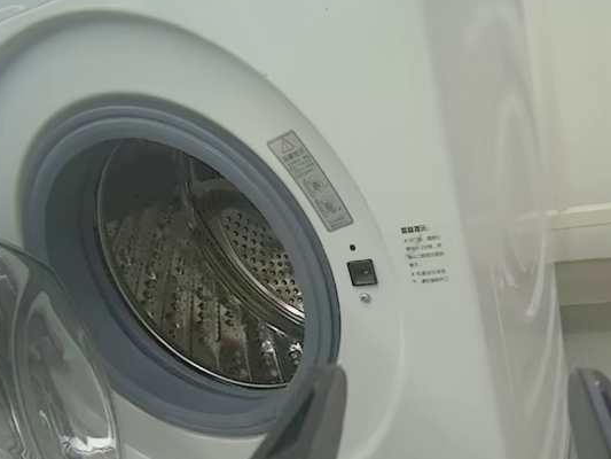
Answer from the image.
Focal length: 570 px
Q1. From where this photo was taken, how far away is point (182, 55)?
A1. approx. 486 mm

Q2. From this vantage point, how far off is point (568, 235)?
A2. approx. 1297 mm

Q3. If I'm looking through this camera, how far away is point (29, 320)?
A3. approx. 481 mm

Q4. Report the depth value at point (601, 216).
A4. approx. 1214 mm

Q5. How far off is point (453, 249) from whoever took this picture?
A5. approx. 408 mm

Q6. From this vantage point, how far off is point (14, 351)?
A6. approx. 461 mm

Q7. Tell me the distance between the camera and point (329, 165).
A7. approx. 455 mm

